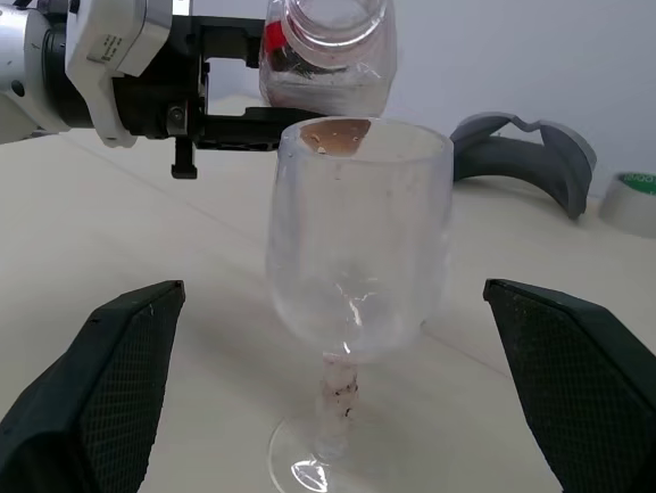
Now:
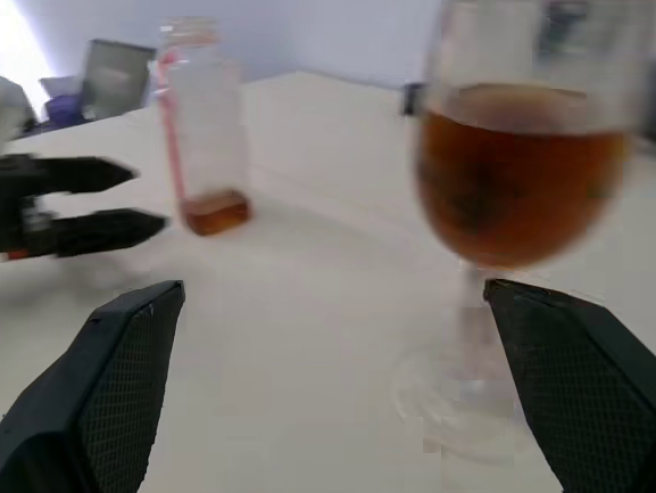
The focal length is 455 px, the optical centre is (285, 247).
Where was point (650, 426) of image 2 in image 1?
on the gripper
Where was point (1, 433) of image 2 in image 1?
on the gripper
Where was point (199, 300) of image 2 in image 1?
hidden
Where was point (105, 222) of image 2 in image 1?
moved
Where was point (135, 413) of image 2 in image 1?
on the gripper
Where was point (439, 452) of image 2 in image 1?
out of view
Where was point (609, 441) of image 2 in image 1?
on the gripper
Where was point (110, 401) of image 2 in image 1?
on the gripper
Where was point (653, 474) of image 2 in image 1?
on the gripper
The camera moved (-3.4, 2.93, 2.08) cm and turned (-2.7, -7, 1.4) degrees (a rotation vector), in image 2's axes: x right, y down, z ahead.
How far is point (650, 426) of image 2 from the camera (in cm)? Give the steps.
In image 1: it moves with the camera, so can't triangulate
Depth by eye ~ 5.7 cm
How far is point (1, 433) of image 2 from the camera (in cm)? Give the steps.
In image 1: it moves with the camera, so can't triangulate
Depth by eye ~ 5.7 cm
